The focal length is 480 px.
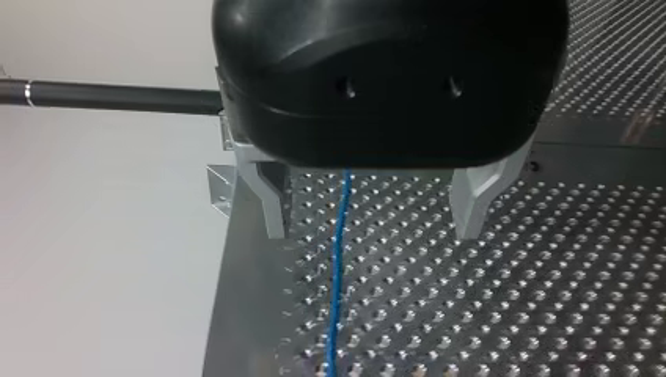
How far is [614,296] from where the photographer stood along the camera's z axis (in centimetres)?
36.2

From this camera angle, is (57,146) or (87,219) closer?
(87,219)

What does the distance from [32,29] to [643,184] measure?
688mm

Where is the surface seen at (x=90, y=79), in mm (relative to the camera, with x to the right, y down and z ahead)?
(-309, -155, 597)

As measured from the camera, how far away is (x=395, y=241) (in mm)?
381

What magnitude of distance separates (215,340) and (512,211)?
27.2 cm

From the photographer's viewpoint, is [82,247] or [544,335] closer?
[544,335]

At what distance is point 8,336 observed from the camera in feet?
1.014

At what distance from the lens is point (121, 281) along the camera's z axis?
354mm

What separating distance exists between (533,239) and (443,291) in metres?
0.107

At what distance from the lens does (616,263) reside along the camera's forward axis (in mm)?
383

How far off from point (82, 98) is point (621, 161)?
59.9 cm

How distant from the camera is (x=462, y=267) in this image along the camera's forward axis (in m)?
0.366

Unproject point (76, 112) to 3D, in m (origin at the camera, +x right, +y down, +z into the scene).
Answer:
(-0.295, -0.102, 0.539)

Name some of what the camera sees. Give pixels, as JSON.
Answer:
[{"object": "blue cable", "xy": [338, 275]}]

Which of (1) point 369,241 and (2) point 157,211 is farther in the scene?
(2) point 157,211

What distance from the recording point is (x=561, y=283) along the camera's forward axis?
0.362m

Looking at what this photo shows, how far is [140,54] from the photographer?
1.953 feet
